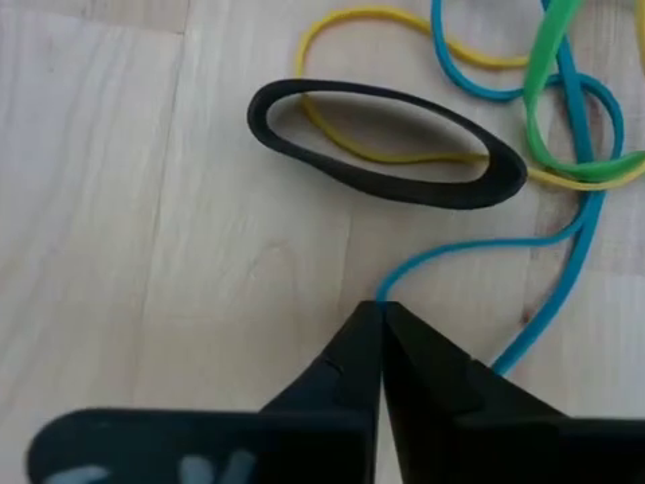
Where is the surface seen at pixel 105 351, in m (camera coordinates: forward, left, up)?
(0.101, 0.051, -0.026)

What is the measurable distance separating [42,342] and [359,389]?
79mm

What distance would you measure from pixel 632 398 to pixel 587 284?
3.2 centimetres

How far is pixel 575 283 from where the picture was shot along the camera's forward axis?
10.5cm

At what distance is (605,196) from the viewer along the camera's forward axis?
10.5 centimetres

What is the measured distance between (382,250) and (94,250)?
0.218ft

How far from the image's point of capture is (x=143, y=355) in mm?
101

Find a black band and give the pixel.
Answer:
[383, 140]

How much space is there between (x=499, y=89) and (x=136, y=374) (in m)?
0.11

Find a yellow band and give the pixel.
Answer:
(336,34)

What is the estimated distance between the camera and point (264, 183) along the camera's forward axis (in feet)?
0.33

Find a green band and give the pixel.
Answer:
(542, 78)

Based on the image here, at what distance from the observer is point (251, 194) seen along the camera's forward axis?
10.1cm

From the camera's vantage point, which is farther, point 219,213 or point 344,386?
point 219,213

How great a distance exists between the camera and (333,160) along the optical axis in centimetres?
9.7

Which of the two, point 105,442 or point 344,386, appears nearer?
point 105,442

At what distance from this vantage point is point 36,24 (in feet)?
0.32

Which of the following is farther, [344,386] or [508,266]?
[508,266]

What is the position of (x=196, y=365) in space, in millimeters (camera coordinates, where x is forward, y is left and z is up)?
(102, 30, -29)

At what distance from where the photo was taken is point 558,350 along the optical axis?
106 mm

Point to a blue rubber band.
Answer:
(554,299)
